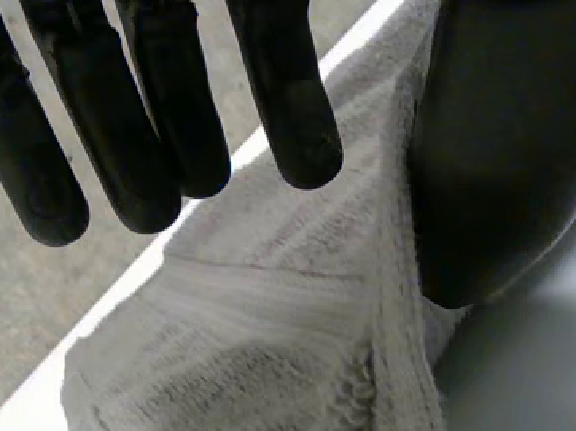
The point at (x=15, y=7) and the point at (x=249, y=105): which one is nearer to the camera?
the point at (x=15, y=7)
So how far away from us is the point at (x=108, y=304) in this picture? No need to be exact.
20 inches
how far away is the point at (x=118, y=269) from the camera in this shot
No need to be exact.
21 inches
Find the distance between the point at (x=2, y=326) and the camera. No need to be exact.
20 inches
What's the camera's distance to the point at (x=142, y=269)? No need to be exact.
20 inches
